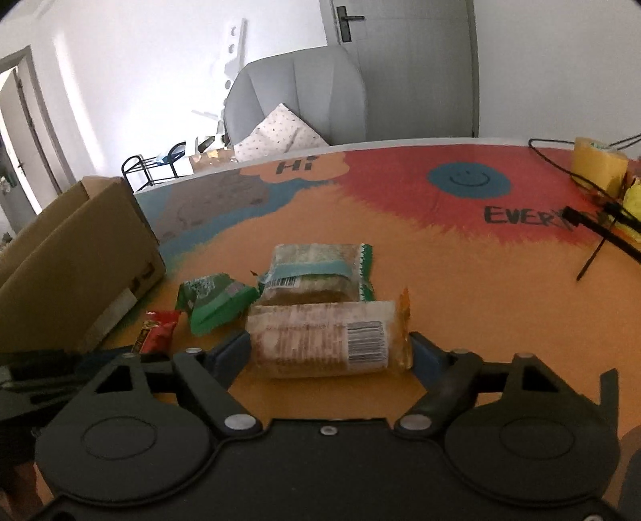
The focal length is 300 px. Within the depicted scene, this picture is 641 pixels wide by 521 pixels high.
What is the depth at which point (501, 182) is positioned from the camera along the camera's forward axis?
0.909 ft

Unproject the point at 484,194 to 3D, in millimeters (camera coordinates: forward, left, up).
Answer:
(263, -154, 68)

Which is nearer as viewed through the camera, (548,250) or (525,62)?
(548,250)

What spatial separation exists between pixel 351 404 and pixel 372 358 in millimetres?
28

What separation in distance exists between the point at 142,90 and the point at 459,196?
2259mm

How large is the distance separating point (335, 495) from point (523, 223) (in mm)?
262

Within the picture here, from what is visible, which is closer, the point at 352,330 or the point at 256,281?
the point at 352,330

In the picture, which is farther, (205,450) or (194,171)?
(194,171)

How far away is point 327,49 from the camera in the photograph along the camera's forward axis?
31.14 inches

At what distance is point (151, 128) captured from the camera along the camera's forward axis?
1.75 meters

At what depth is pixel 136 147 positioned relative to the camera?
1859 mm

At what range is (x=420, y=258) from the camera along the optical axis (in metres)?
0.21

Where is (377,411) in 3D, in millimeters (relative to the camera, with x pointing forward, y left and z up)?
(136, -25, -74)

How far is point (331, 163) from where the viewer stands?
36.8 cm

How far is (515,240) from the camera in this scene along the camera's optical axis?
209mm

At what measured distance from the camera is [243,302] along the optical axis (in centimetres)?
17.1

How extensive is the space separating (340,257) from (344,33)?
67.60 inches

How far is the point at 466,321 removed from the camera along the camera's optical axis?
6.52 inches

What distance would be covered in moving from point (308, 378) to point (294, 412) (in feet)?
0.07

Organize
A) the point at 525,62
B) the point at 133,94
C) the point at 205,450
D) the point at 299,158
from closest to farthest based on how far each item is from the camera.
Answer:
1. the point at 205,450
2. the point at 299,158
3. the point at 525,62
4. the point at 133,94

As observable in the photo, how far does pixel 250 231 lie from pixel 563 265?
0.905 ft

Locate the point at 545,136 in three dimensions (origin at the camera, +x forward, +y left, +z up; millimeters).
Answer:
(864, -847, 496)

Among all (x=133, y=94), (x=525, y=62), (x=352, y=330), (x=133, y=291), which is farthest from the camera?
(x=133, y=94)
